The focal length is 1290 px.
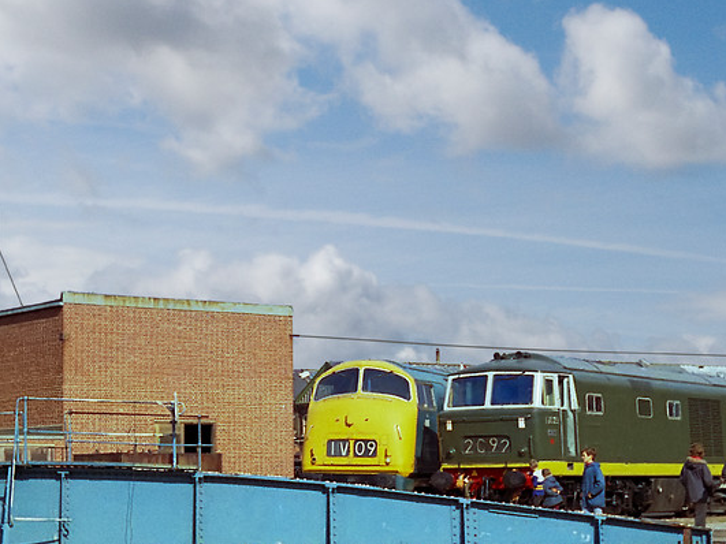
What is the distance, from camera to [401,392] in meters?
25.8

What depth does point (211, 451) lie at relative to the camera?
126 ft

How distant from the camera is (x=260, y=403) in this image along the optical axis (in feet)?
131

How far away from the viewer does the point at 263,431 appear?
39.9 meters

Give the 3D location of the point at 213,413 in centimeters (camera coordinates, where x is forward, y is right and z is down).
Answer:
(3891, -452, 429)

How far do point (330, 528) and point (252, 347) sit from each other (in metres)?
23.1

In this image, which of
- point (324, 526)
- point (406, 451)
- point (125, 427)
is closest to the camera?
point (324, 526)

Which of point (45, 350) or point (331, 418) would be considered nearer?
point (331, 418)

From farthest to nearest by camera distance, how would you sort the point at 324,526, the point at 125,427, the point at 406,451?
1. the point at 125,427
2. the point at 406,451
3. the point at 324,526

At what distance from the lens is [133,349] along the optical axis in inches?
1488

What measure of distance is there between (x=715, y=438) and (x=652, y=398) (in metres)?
3.39

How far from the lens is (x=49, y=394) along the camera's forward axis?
3698 centimetres

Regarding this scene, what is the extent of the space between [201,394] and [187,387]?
0.49 m

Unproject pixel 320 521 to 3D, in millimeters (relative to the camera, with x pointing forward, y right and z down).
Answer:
(17167, -567, 3320)

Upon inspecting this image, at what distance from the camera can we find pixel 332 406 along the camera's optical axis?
85.9 ft

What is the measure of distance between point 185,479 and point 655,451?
1428 cm

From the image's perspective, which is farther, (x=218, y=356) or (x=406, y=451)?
(x=218, y=356)

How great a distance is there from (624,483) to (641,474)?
0.53 m

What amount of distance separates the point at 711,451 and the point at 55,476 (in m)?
18.8

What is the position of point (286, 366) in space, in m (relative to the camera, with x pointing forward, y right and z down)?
(40.69, -2.43, 3.01)

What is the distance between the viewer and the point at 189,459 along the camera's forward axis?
37622 mm

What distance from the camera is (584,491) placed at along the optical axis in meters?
20.1

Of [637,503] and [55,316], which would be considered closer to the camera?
[637,503]
